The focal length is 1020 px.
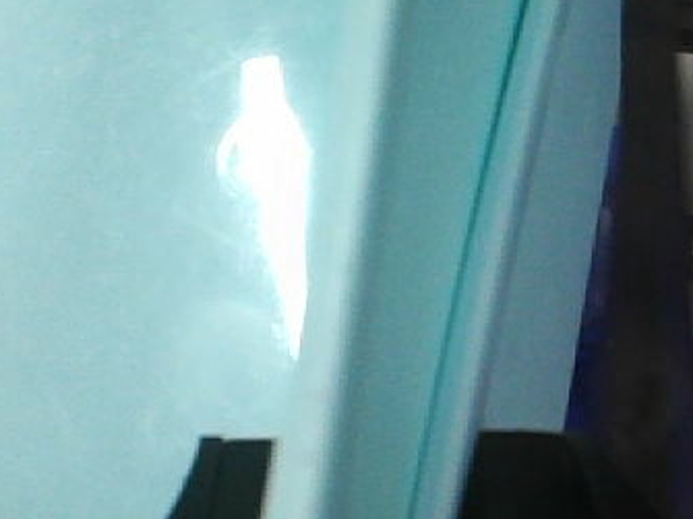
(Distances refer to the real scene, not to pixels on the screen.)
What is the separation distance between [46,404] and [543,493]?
5.29 inches

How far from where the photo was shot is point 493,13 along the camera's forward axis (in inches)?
4.25

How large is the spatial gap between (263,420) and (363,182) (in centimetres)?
11.5

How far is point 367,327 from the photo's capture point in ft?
0.27

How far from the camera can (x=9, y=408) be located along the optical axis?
0.21 meters

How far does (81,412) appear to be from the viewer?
202 mm

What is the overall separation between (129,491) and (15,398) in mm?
33

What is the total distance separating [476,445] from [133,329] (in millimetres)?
111

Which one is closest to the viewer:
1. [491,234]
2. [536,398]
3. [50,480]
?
[491,234]

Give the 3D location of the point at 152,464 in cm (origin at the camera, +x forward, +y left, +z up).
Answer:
(19.4, 3.6, -3.8)

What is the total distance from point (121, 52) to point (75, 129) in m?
0.02

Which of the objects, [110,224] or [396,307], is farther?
[110,224]

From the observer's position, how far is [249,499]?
92 mm

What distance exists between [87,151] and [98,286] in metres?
0.03

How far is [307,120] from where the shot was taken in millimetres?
193

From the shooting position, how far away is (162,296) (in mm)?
200

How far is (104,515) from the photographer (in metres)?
0.20

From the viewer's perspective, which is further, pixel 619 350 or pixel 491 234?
pixel 619 350

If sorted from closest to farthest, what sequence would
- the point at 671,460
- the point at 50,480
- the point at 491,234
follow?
the point at 491,234 → the point at 50,480 → the point at 671,460

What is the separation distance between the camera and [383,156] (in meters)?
0.08

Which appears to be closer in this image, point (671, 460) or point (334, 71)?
point (334, 71)

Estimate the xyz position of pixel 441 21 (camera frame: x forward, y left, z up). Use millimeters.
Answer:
(93, -9, 22)

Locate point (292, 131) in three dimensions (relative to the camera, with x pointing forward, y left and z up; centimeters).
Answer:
(19.4, 1.0, 2.5)
